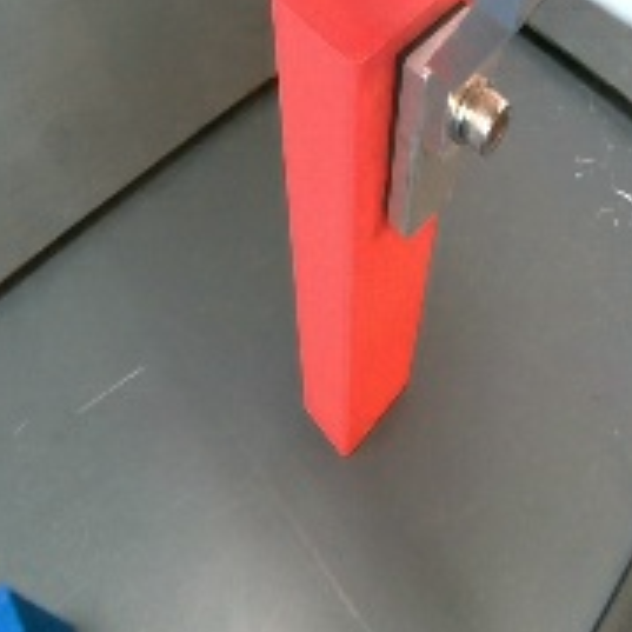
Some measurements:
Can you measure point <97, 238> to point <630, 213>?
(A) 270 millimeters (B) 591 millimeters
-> A
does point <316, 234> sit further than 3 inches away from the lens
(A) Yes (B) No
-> A
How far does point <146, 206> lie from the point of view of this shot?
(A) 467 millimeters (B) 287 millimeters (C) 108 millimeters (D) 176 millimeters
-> B
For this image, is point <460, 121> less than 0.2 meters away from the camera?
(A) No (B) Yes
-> B
